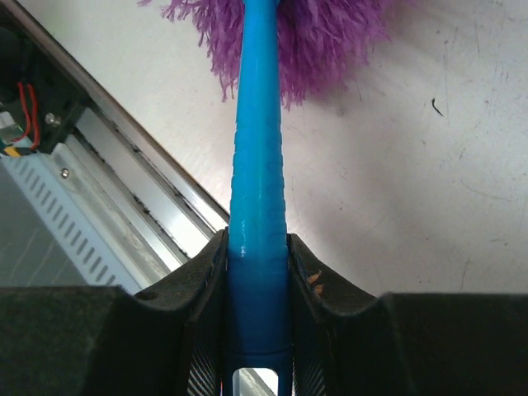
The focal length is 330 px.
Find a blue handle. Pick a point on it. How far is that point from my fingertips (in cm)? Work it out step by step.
Where the fingertips would meet: pixel (259, 239), depth ≈ 14.9 cm
Blue handle: pixel (259, 340), depth ≈ 10.0 cm
Forward = object depth - fingertip depth = 10.0 - 14.9 = -4.9 cm
Right of the fingertips ≈ 0.0 cm
Down from the fingertips ≈ 2.5 cm
Distance = sqrt(forward^2 + right^2 + down^2) = sqrt((-4.9)^2 + 0.0^2 + 2.5^2) = 5.5 cm
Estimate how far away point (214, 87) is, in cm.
24.4
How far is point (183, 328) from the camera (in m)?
0.055
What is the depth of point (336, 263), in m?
0.203
